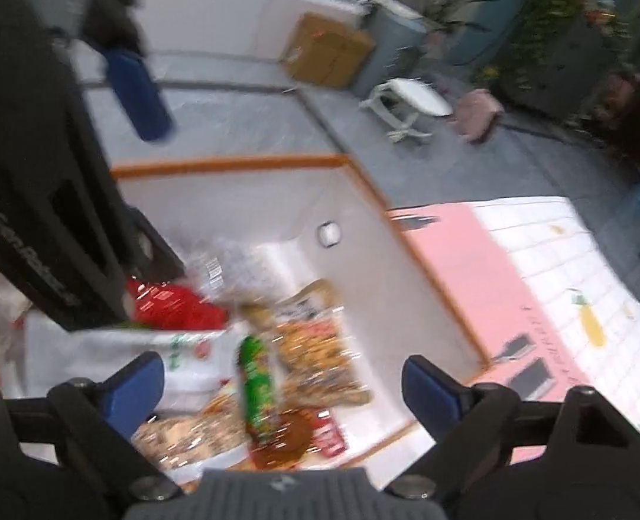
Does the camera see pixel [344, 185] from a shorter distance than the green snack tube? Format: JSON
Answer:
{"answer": false}
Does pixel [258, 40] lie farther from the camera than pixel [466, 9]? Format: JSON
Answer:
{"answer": false}
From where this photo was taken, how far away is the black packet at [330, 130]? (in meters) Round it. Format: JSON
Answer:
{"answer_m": null}
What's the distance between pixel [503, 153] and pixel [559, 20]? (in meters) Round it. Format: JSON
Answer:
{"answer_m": 1.1}
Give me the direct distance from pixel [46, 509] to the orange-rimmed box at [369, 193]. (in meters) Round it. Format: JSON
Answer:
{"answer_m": 0.3}
